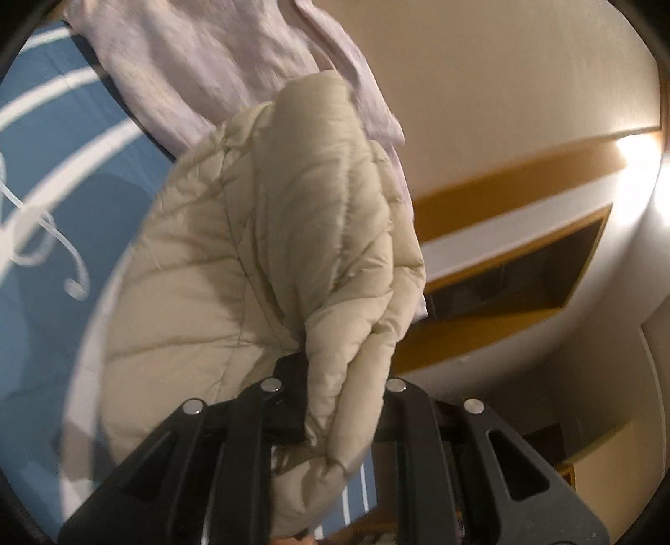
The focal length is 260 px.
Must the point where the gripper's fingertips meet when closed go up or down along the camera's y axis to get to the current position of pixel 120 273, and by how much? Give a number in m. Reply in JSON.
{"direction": "up", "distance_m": 0.035}

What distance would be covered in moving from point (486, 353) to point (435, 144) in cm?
166.2

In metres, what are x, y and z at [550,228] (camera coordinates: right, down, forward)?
(0.822, -0.173, 0.711)

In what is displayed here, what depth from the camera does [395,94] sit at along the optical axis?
40.2cm

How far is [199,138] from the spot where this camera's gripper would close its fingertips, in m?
0.349

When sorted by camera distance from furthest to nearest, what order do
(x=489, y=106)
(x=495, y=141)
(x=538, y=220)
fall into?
(x=538, y=220), (x=495, y=141), (x=489, y=106)

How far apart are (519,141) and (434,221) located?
13.60 inches

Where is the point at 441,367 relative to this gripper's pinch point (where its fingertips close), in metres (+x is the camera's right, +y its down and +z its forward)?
(0.783, 0.642, 1.533)

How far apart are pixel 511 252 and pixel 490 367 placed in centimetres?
162.5

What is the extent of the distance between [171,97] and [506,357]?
8.213 ft

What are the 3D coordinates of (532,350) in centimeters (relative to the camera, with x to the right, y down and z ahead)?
(182.9, 70.1, 176.7)

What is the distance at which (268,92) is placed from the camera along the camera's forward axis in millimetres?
299

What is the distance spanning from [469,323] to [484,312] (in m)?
0.133

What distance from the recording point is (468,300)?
5.244 ft

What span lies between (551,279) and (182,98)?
6.840ft

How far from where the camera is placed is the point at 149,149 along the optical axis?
267 mm

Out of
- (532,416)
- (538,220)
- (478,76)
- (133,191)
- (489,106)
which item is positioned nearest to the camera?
(133,191)

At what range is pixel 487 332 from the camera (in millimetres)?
1492

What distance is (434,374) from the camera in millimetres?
1777

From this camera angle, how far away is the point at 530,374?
253.9cm

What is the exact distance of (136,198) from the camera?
237 mm

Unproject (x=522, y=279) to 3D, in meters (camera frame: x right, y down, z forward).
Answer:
(1.329, 0.042, 1.457)

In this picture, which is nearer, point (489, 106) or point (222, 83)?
point (222, 83)

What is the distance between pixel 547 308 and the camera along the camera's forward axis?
51.93 inches

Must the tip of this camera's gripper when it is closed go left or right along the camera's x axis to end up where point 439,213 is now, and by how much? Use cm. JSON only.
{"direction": "right", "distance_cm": 29.1}

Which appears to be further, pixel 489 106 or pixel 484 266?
pixel 484 266

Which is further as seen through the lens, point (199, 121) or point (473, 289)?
point (473, 289)
